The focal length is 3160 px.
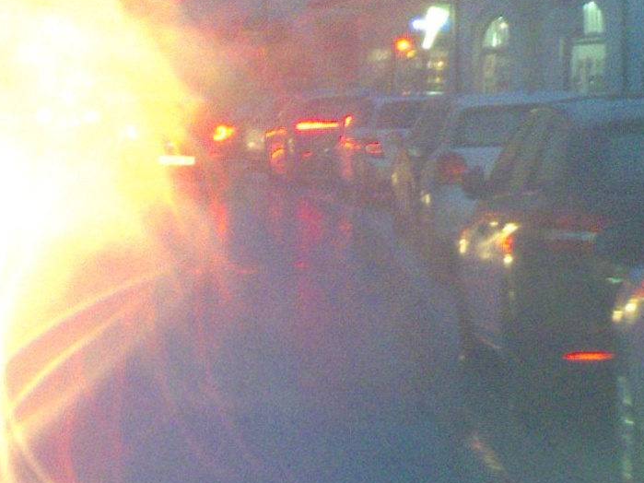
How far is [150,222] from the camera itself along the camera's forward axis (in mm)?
46013

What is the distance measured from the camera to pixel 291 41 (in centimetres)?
7851

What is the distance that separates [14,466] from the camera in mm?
12747

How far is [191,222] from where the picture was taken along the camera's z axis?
4609 cm

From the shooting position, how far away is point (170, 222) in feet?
152

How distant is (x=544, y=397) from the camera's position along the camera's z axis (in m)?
13.6

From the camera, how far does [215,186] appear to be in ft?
151
